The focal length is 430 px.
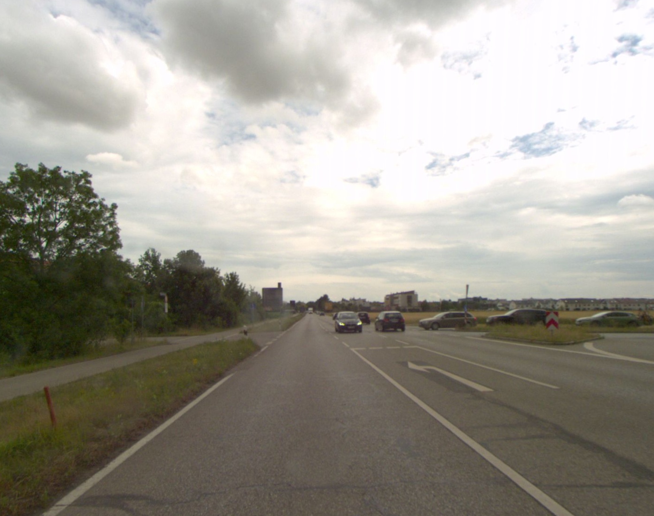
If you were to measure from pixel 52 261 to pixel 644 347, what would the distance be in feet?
82.1

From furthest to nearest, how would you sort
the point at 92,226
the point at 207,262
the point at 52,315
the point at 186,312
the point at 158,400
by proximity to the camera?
the point at 207,262, the point at 186,312, the point at 92,226, the point at 52,315, the point at 158,400

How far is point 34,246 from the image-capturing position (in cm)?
1834

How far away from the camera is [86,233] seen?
18.7 meters

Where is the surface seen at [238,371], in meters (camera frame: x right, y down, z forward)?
(-2.63, 3.37, 12.07)

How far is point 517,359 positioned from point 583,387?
492 cm

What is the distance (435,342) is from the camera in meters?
21.5

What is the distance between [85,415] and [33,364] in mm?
9911

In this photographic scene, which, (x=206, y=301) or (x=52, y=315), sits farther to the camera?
(x=206, y=301)

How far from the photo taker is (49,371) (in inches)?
518

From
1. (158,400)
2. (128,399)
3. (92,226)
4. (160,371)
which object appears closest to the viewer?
(158,400)

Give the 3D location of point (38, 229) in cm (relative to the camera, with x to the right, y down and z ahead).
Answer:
(-1268, -119, 1829)

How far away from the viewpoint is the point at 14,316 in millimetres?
15185

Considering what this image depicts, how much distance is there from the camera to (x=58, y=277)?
2038 centimetres

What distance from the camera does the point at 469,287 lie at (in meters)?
31.0

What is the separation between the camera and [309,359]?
15.0 meters

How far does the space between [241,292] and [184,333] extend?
3319 cm

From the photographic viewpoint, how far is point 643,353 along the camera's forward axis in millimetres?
14822

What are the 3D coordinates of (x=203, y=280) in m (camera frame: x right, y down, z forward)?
(-12.67, 2.41, 42.72)

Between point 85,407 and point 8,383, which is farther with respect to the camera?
point 8,383

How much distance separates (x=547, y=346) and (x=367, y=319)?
33.1 meters

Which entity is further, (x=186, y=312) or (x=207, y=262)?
(x=207, y=262)

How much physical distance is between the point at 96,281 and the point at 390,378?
13.4 meters
